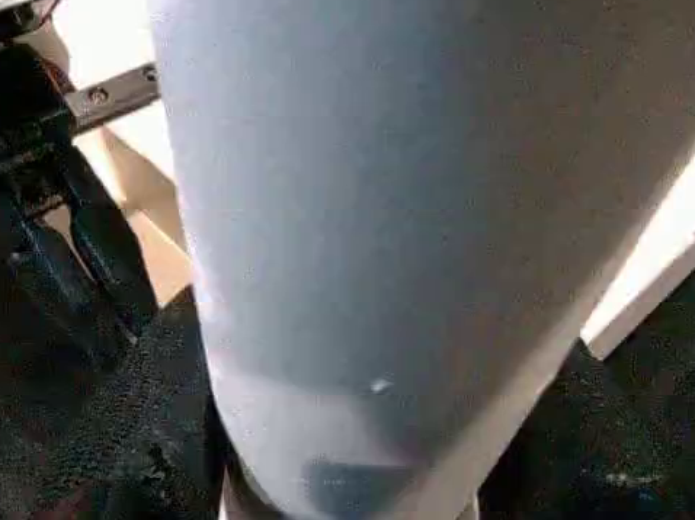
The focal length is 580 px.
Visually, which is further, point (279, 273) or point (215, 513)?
point (215, 513)

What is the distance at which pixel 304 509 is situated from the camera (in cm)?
7.5

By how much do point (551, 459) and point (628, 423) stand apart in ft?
0.033

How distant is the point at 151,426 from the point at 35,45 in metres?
0.185

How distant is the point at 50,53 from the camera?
203 mm

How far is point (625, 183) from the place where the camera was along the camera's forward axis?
0.051 metres

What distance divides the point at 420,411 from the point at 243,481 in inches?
1.25

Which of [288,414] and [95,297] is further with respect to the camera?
[95,297]

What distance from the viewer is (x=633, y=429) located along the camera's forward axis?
0.070m

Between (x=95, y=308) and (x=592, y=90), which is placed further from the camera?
(x=95, y=308)

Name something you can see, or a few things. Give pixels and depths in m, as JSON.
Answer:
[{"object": "tube", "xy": [372, 199], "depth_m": 0.048}]

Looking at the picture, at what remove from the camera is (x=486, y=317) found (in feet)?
0.185

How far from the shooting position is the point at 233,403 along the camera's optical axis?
0.071 meters

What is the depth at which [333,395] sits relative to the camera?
0.205 ft

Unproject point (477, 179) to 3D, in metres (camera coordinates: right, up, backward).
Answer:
(0.010, 0.007, -0.047)

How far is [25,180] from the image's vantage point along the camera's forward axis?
19.2 cm

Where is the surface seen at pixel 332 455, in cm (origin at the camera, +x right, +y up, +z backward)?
(-0.2, -2.3, -6.8)
